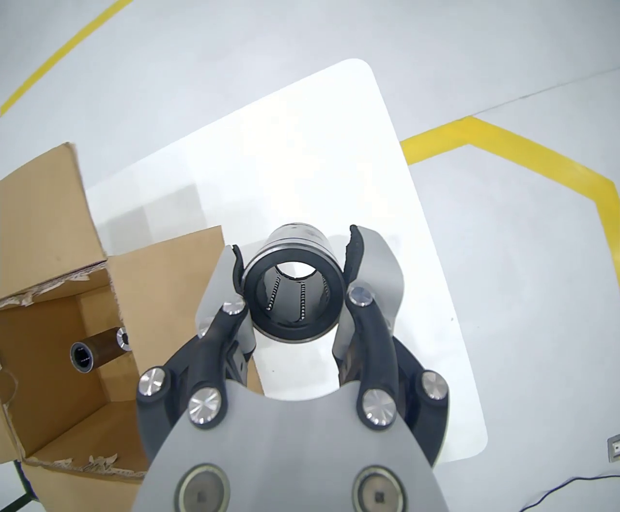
From the camera's point of view, which is nearer: pixel <323, 257> or the linear bearing near <290, 296>?
=> Pixel <323, 257>.
Estimate depth: pixel <120, 432>. (in m) A rough figure will do.
=> 0.31 metres.
How far back from the lens is pixel <316, 136> in m? A rough figure will do.
=> 0.33 metres.
